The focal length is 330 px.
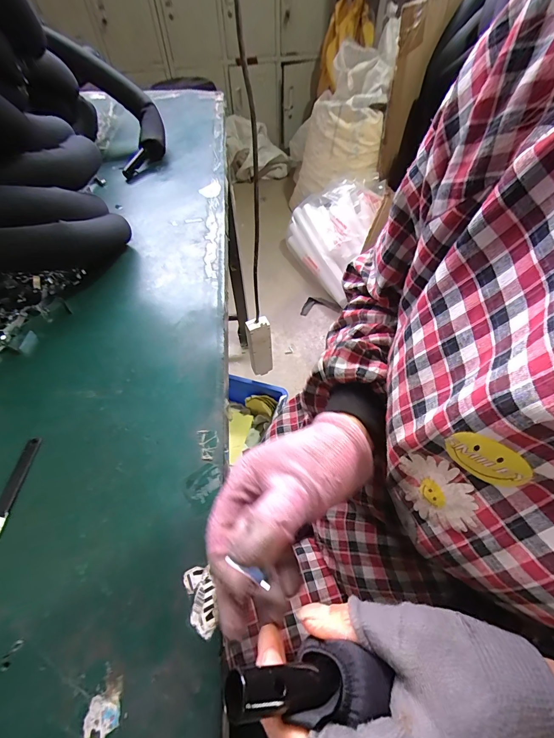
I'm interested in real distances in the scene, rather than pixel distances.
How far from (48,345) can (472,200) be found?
421 mm

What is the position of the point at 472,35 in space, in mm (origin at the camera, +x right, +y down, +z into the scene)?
(395, -672, 666)

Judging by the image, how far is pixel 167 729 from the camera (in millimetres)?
198

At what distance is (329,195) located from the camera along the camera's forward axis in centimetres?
138.3

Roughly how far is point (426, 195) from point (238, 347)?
42.17 inches

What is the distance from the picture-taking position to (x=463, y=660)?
5.67 inches

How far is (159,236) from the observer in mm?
490

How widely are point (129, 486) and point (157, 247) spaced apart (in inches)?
13.37

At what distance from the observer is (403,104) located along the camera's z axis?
738mm

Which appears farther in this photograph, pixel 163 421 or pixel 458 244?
pixel 163 421

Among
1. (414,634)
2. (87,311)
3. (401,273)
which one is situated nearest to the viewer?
(414,634)

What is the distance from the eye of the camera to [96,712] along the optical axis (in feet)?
0.664

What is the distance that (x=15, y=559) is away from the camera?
0.818 ft

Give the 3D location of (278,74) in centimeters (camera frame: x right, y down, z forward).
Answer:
(0.9, -178.3, 200.2)

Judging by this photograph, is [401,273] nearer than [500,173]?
No

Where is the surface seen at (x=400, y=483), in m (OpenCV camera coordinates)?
(0.086, 0.080, 0.230)

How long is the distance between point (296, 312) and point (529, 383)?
1276mm

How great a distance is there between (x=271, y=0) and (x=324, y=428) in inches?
102.04

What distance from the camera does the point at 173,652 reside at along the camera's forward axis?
0.712 ft

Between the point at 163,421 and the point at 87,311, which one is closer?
the point at 163,421

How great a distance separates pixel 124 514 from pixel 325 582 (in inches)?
8.12

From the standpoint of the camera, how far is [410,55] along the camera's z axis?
658 mm

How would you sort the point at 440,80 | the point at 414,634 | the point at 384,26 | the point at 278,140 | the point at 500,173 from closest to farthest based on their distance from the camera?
1. the point at 414,634
2. the point at 500,173
3. the point at 440,80
4. the point at 384,26
5. the point at 278,140
